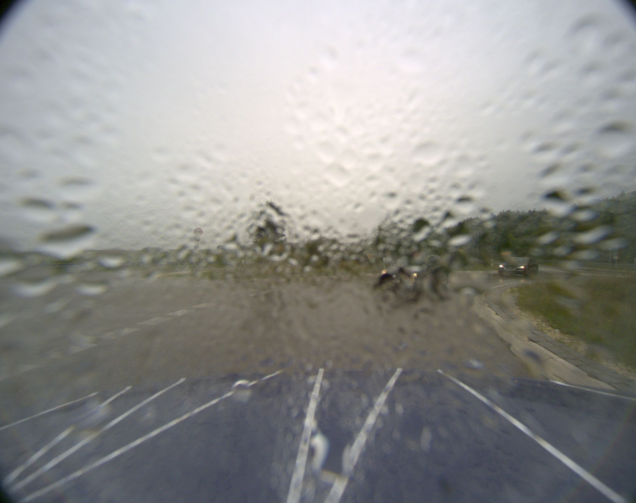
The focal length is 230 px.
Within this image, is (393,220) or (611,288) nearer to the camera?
(611,288)

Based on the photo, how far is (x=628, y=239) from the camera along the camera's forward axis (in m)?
33.7

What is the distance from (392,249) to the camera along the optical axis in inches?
932

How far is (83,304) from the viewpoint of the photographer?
7.97 metres

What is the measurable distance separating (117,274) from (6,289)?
6.55 m

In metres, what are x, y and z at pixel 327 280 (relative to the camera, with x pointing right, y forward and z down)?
(0.61, 13.80, 1.75)

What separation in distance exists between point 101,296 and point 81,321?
14.0ft

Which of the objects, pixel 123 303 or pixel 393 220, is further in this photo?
pixel 393 220

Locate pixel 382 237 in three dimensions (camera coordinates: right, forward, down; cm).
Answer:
(707, 2480, -156)

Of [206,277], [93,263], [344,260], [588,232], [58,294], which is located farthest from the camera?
[588,232]

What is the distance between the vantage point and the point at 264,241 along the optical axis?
66.7 ft

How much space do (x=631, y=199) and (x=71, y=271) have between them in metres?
68.7

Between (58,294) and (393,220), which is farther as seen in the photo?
(393,220)

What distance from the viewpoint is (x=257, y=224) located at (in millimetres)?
19208

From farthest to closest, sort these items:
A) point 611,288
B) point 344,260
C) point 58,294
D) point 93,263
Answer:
point 93,263
point 344,260
point 58,294
point 611,288

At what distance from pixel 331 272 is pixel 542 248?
72.5m

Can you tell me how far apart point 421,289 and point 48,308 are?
1267cm

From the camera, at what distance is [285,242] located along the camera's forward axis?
69.6 ft

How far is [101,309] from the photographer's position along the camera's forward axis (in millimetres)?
7188

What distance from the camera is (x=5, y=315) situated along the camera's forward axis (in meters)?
6.67

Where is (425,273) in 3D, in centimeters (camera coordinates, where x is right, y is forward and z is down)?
(420, 894, 86)

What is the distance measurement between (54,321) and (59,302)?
359cm

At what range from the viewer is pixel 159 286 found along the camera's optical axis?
12.2 metres
